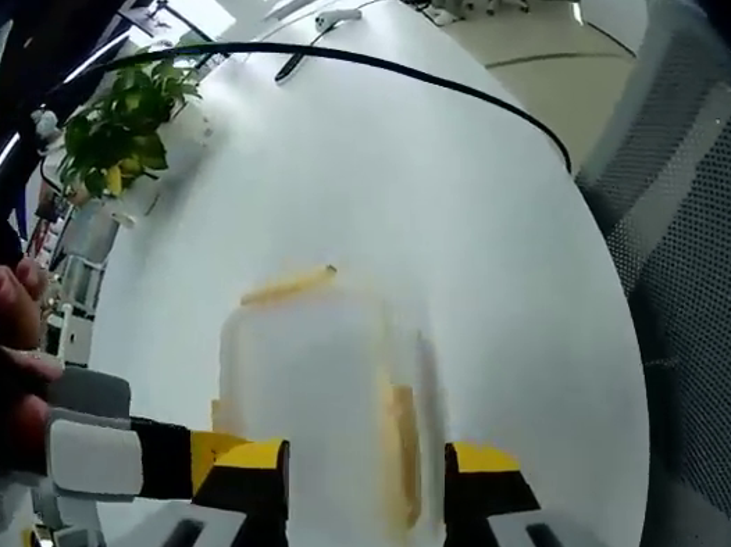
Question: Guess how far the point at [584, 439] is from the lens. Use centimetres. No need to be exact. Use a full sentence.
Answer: Seen from the camera, the point at [584, 439] lies at a depth of 11 cm.

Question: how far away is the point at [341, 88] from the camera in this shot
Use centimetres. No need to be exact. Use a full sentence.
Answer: The point at [341, 88] appears at a camera distance of 37 cm.

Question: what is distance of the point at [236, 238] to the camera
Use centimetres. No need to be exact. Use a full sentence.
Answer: Seen from the camera, the point at [236, 238] lies at a depth of 33 cm.

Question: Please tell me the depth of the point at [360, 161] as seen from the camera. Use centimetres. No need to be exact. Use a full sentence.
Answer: Seen from the camera, the point at [360, 161] lies at a depth of 28 cm.

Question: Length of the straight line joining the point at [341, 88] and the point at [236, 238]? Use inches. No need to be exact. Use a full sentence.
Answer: The distance from the point at [341, 88] to the point at [236, 238] is 10 in.

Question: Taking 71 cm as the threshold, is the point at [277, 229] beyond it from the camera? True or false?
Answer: False.

